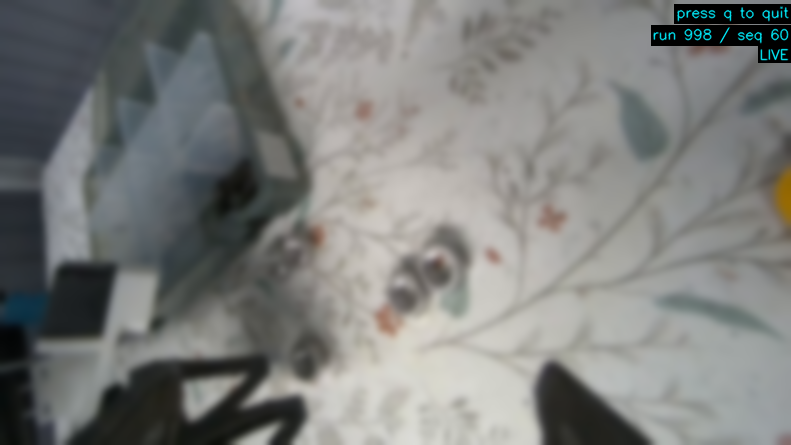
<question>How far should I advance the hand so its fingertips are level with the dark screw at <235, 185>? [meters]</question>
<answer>The forward offset of the dark screw at <235, 185> from the gripper's fingertips along the gripper's axis is 0.198 m.</answer>
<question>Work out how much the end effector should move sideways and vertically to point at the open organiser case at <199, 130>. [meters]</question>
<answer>To aim the arm at the open organiser case at <199, 130>, jog it 0.108 m to the left and 0.003 m up.</answer>
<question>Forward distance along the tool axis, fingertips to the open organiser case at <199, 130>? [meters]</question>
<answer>The along-axis distance from the fingertips to the open organiser case at <199, 130> works out to 0.174 m.</answer>
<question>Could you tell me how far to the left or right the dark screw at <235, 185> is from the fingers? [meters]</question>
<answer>Measured sideways from the fingers, the position of the dark screw at <235, 185> is 0.098 m to the left.</answer>
